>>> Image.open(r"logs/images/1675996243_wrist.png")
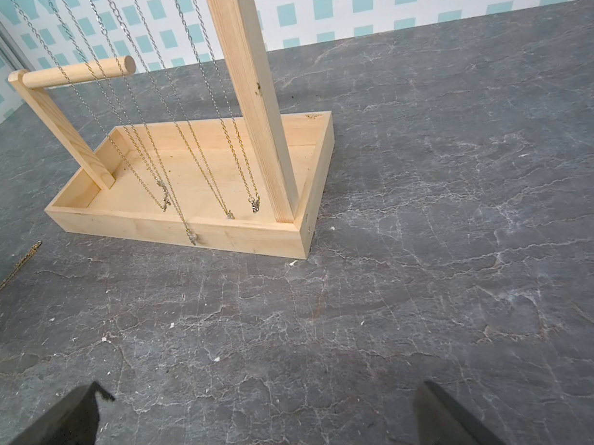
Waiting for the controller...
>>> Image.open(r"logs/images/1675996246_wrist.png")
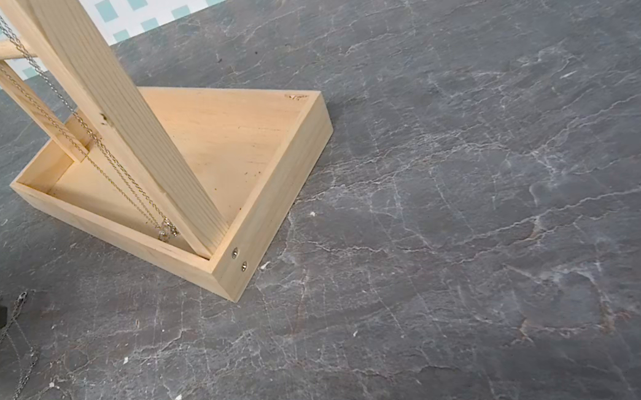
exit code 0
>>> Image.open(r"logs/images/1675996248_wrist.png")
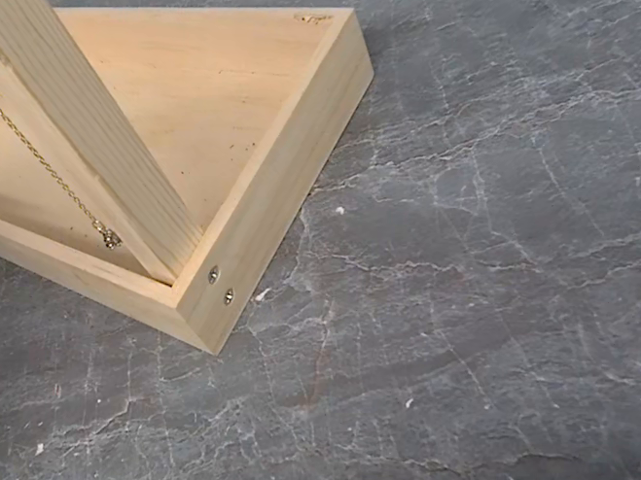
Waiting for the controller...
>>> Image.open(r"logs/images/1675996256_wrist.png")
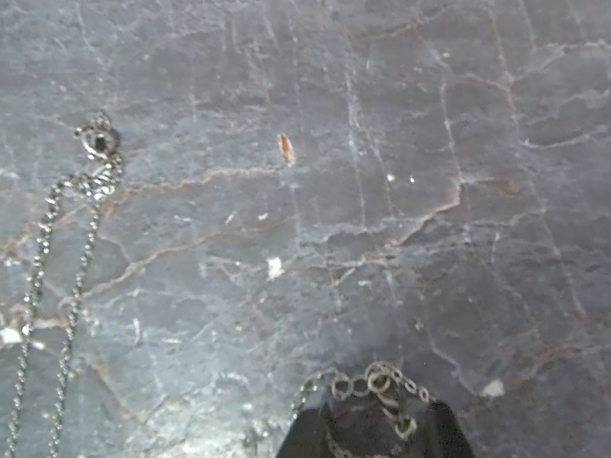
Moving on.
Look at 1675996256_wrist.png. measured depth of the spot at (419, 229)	10 cm
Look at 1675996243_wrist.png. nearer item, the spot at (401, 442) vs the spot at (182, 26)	the spot at (401, 442)
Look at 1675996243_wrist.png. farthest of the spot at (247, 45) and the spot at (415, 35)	the spot at (415, 35)
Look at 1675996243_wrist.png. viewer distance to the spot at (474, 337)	23 cm
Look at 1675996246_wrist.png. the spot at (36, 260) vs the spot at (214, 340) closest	the spot at (214, 340)
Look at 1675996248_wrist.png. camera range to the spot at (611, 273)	24 cm
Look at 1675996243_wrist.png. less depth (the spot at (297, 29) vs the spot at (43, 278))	the spot at (43, 278)
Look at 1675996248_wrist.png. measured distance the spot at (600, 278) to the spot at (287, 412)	11 cm
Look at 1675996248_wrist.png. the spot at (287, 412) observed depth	24 cm
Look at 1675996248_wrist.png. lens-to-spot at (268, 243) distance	27 cm
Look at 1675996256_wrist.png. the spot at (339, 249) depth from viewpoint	11 cm
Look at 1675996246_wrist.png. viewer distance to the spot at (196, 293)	28 cm
